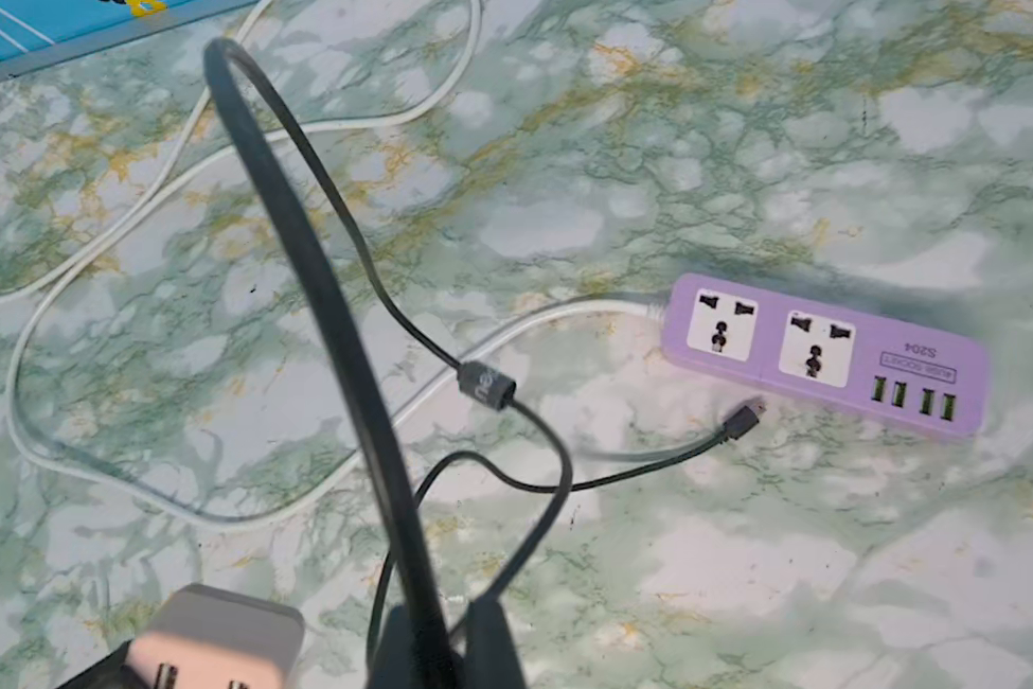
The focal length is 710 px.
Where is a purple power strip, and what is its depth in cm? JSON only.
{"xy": [877, 367], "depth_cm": 37.6}
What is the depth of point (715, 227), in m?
0.45
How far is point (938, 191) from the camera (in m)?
0.42
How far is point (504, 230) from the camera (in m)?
0.50
